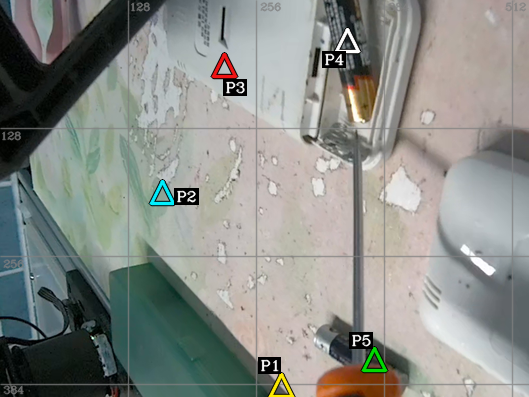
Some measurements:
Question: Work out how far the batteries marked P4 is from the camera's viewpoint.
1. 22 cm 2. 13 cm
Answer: 2

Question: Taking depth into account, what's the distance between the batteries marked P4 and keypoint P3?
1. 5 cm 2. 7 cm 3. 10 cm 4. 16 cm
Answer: 2

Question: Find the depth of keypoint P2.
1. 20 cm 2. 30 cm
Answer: 2

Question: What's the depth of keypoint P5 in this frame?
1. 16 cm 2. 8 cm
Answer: 1

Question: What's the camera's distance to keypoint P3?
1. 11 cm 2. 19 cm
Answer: 2

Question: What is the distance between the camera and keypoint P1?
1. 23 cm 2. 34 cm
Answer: 1

